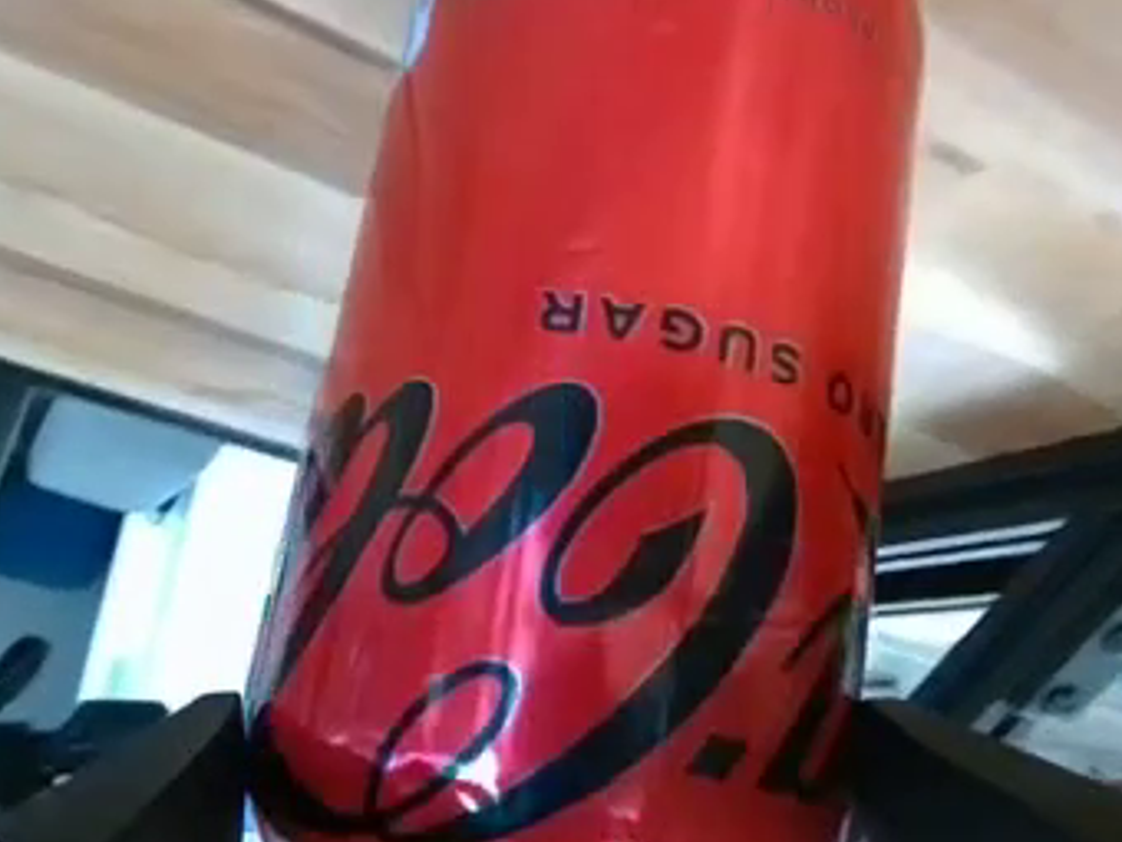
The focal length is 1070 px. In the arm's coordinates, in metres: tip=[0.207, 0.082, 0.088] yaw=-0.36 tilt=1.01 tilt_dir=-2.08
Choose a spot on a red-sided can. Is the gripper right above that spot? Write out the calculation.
Red-sided can: at (562, 652)
Spot straight below the gripper: above the image
Gap right in the image: about -0.004 m
Gap up in the image: about 0.018 m, after correcting for the viewing angle (in raw pixels, the point is below the landing spot)
Image right, in the arm's axes = (cos(yaw), sin(yaw)) = (cos(-0.36), sin(-0.36)) = (0.936, -0.352)
Image up, in the arm's axes = (-sin(yaw), cos(yaw)) = (0.352, 0.936)
Move = gap right * image right + gap up * image up = -0.004 * (0.936, -0.352) + 0.018 * (0.352, 0.936) = (0.003, 0.018) m
New position = tip + move = (0.207, 0.082) + (0.003, 0.018) = (0.210, 0.100) m
Length of the move = sqrt(0.003^2 + 0.018^2) = 0.018 m
Lined up (within 0.02 m)? 0.018 < 0.02, so yes
